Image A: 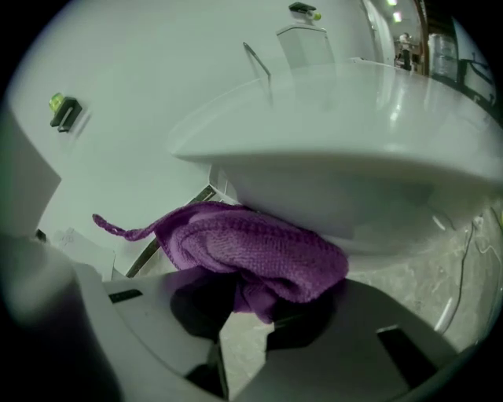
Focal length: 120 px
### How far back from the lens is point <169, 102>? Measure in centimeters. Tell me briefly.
Approximately 44.8 cm.

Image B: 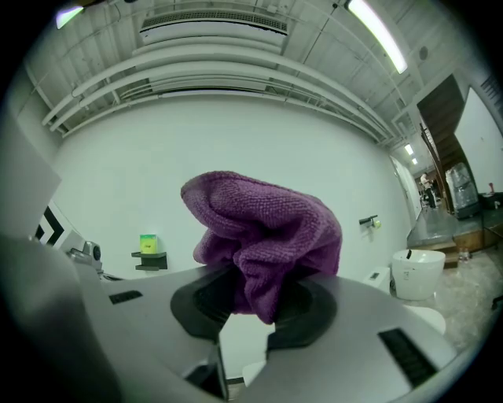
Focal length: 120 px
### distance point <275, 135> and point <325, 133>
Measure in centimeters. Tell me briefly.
It's about 79.3 cm.

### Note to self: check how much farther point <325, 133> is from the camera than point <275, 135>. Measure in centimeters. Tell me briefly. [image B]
25.5 cm behind.

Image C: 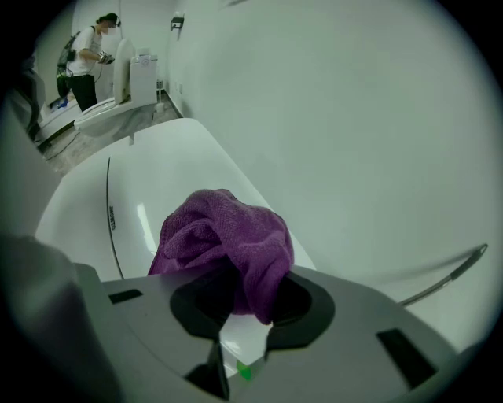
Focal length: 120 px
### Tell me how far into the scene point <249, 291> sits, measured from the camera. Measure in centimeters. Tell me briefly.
Approximately 7.5 cm.

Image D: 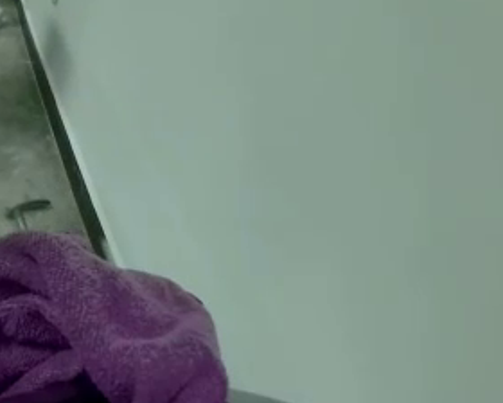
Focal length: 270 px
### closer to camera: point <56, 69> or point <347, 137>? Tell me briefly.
Looks like point <347, 137>.

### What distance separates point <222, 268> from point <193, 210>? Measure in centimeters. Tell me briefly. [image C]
approx 5.3 cm

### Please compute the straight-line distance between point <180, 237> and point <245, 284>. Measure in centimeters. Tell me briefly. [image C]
About 6.4 cm.

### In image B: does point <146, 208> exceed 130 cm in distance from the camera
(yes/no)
no

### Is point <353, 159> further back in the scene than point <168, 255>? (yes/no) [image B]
yes

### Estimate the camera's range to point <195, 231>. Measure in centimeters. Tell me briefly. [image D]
Approximately 43.1 cm.

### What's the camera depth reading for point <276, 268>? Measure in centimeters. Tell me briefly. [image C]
Close to 8.2 cm.

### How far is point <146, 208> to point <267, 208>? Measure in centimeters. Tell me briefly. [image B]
About 84.0 cm.

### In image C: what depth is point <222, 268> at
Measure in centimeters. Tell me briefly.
8.0 cm, roughly.

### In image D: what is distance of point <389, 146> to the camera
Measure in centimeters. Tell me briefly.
The depth is 27.9 cm.

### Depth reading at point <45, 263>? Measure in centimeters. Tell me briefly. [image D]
Depth: 7.2 cm.

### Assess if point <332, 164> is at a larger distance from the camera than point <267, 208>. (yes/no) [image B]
yes

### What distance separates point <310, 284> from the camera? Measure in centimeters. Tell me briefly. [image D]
Somewhere near 32.9 cm.

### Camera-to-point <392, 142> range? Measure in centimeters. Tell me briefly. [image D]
It's 27.7 cm away.

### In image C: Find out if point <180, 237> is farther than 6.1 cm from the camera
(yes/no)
yes

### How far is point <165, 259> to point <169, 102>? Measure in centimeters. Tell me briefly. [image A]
I get 105.0 cm.

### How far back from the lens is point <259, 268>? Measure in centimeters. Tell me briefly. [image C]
It's roughly 7.8 cm from the lens.

